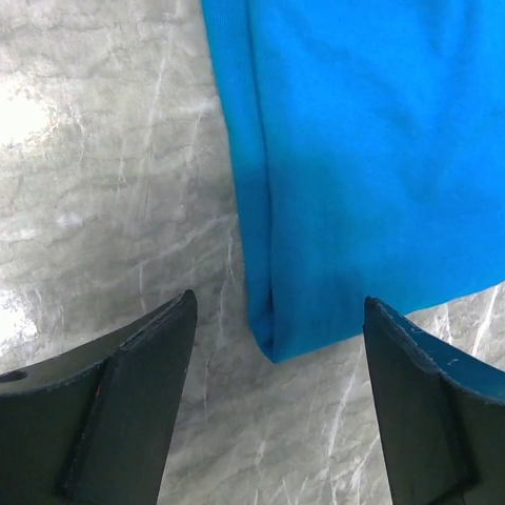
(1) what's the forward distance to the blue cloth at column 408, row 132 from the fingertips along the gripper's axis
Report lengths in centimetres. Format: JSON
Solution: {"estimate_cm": 6.7}
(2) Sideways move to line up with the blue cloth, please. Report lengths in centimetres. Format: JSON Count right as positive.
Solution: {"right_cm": 5.2}
